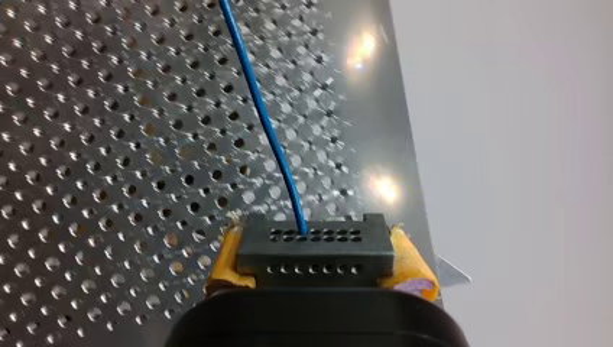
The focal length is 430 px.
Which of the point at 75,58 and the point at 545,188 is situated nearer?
the point at 75,58

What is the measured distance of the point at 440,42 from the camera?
0.348 m

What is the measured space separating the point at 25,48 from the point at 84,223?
0.410ft

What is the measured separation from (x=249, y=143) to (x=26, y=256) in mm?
170

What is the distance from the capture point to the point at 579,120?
0.370 metres

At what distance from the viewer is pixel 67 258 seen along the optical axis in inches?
11.87

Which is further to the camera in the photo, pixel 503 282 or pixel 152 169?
pixel 503 282

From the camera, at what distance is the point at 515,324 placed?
36.9cm

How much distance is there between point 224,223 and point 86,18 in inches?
6.71

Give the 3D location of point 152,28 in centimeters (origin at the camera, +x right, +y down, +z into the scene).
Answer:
(-10.9, -11.0, 30.6)

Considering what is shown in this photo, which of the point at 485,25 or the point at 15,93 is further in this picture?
the point at 485,25

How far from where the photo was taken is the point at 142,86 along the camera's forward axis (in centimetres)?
30.6

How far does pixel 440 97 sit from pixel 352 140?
3.35 inches

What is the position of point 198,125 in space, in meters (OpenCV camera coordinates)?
(-0.078, -0.043, 0.312)

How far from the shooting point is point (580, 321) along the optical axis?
37.9 centimetres

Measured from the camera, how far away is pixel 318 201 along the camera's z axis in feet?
1.066

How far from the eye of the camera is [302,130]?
1.056ft

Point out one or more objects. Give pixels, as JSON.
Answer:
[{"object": "black connector", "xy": [315, 250]}]
